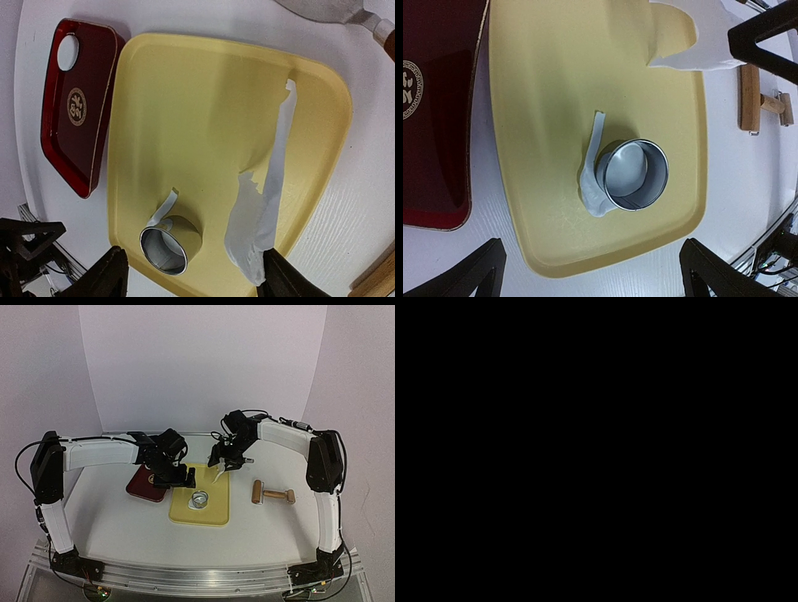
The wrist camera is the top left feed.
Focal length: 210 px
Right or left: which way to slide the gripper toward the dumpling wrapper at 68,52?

left

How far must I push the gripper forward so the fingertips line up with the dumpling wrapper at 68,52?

22.6 cm

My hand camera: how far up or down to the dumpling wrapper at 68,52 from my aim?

10.0 cm up

